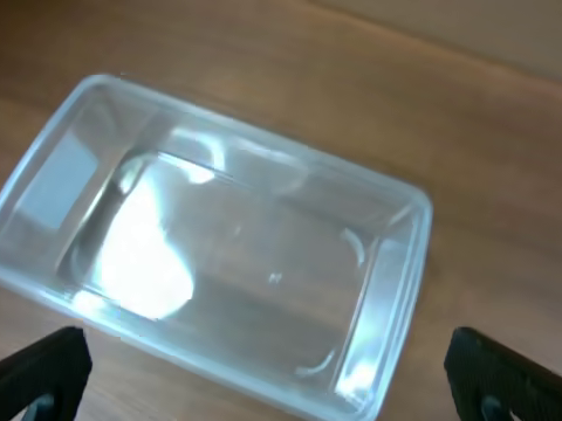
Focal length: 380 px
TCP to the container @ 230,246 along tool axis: 26.2 centimeters
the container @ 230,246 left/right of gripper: left
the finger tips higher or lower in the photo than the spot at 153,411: higher
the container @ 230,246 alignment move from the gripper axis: 4.2 centimeters to the left, then 13.0 centimeters down
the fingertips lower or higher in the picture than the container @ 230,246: lower
